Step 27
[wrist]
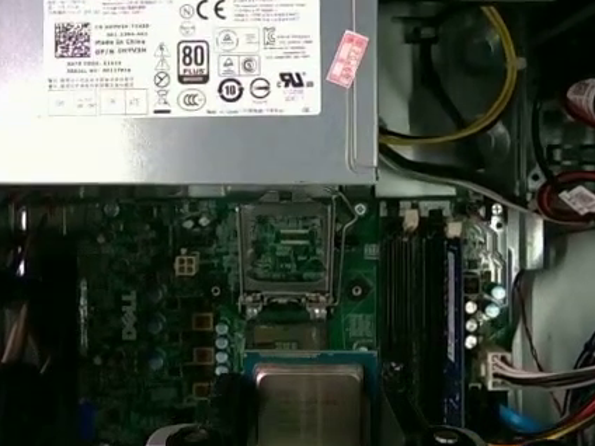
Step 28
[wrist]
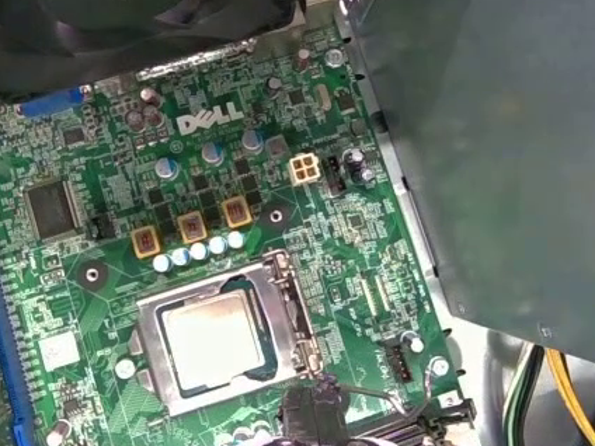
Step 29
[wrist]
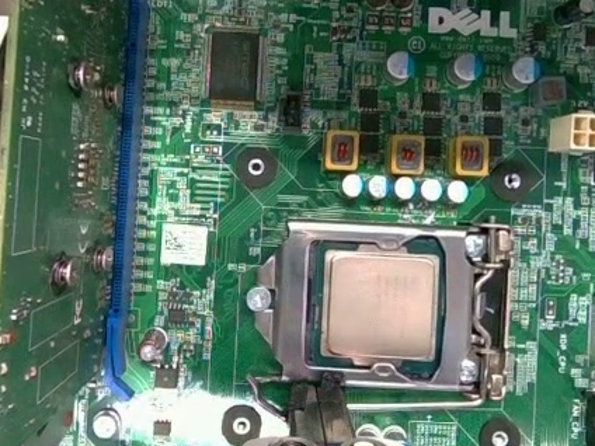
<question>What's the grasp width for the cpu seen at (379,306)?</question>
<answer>3.2 centimeters.</answer>
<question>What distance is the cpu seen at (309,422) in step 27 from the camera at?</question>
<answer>15.0 centimeters.</answer>
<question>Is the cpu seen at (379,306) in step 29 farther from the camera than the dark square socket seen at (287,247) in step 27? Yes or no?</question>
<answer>No.</answer>
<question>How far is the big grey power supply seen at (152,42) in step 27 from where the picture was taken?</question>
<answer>15.6 centimeters.</answer>
